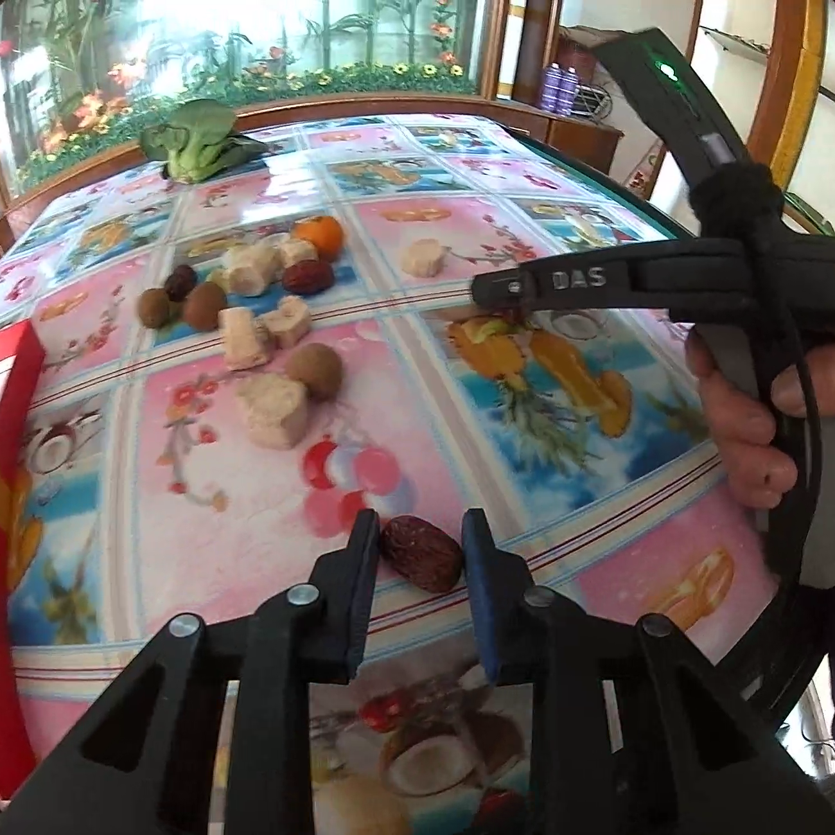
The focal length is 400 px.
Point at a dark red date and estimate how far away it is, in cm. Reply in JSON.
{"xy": [422, 561], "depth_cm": 11.0}
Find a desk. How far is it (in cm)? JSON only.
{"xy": [550, 411], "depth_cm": 16.3}
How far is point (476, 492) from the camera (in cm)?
13.7
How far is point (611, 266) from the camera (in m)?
0.10
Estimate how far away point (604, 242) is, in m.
0.28
